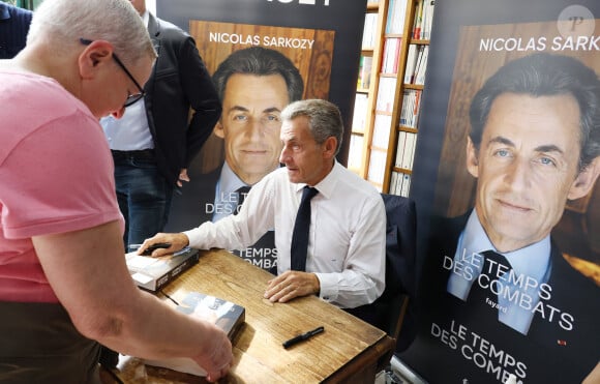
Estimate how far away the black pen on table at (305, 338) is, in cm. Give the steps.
Edges: (282, 346), (324, 327)
Actual size ≈ 12.1 cm
Size in the image = √((324 - 282)² + (346 - 327)²) = 46 px
Focal length ≈ 410 px
Depth = focal length · actual size / size in the image = 410 · 12.1 / 46 = 107.8 cm
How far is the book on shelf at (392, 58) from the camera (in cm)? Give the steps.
Edges: (393, 38), (388, 73)
Actual size ≈ 39.6 cm
Size in the image = √((393 - 388)² + (73 - 38)²) = 35 px
Depth = focal length · actual size / size in the image = 410 · 39.6 / 35 = 463.9 cm
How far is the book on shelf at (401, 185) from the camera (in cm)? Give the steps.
Edges: (402, 172), (398, 195)
Actual size ≈ 26.5 cm
Size in the image = √((402 - 398)² + (195 - 172)²) = 23 px
Depth = focal length · actual size / size in the image = 410 · 26.5 / 23 = 472.4 cm
